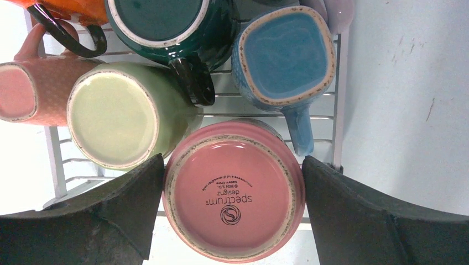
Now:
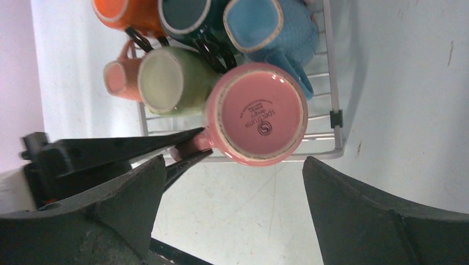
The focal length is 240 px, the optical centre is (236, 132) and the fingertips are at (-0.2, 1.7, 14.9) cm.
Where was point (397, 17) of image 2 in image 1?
[391, 62]
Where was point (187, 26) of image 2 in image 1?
[162, 38]
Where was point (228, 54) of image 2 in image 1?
[204, 75]
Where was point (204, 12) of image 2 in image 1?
[195, 23]
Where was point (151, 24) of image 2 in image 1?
[79, 2]
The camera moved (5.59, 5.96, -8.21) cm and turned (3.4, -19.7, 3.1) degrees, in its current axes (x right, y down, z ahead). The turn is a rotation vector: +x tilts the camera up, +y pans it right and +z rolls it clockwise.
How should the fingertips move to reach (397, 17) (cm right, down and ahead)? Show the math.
In image 1: (391, 62)
Lens distortion: small
With the camera's turn undone = (391, 62) rotated by (-3.4, 19.7, -3.1) degrees = (537, 41)
Disparity in x = 537 − 397 = 140 px
Pixels from centre = 537 − 236 = 301 px
Depth = (focal length × move right − pixels from centre × move ahead) ÷ disparity = (240 × 5.59 − 301 × (-8.21)) ÷ 140 = (1341.6 − (-2471.21)) ÷ 140 = 3812.81 ÷ 140 = 27.2 cm
Right of the camera ≈ 18.6 cm
Down from the camera ≈ -13.3 cm
Offset = (right, down, depth) − fingertips = (18.6, -13.3, 27.2) − (-0.2, 1.7, 14.9) = (18.8, -15.0, 12.3) cm
If I closed now, would that point be between the fingertips? no
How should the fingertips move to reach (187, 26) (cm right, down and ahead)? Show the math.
In image 1: (162, 38)
Lens distortion: small
With the camera's turn undone = (162, 38) rotated by (-3.4, 19.7, -3.1) degrees = (243, 60)
Disparity in x = 243 − 187 = 56 px
Pixels from centre = 243 − 236 = 7 px
Depth = (focal length × move right − pixels from centre × move ahead) ÷ disparity = (240 × 5.59 − 7 × (-8.21)) ÷ 56 = (1341.6 − (-57.47)) ÷ 56 = 1399.07 ÷ 56 = 25.0 cm
Right of the camera ≈ -5.1 cm
Down from the camera ≈ -11.2 cm
Offset = (right, down, depth) − fingertips = (-5.1, -11.2, 25.0) − (-0.2, 1.7, 14.9) = (-4.9, -12.9, 10.1) cm
If I closed now, would that point be between the fingertips? no
